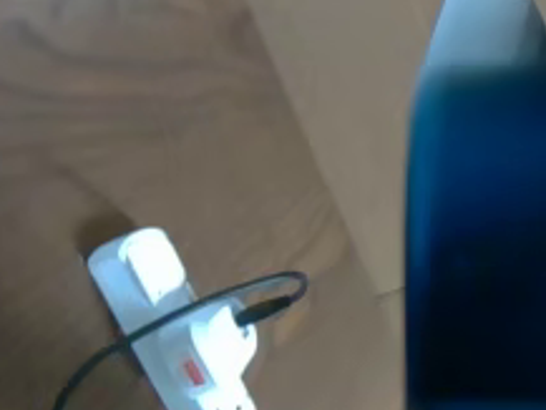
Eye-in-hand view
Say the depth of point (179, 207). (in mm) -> 661 mm
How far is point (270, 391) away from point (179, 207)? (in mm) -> 162 mm
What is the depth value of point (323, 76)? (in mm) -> 923 mm
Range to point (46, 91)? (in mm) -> 573 mm
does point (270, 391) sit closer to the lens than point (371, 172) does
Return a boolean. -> true
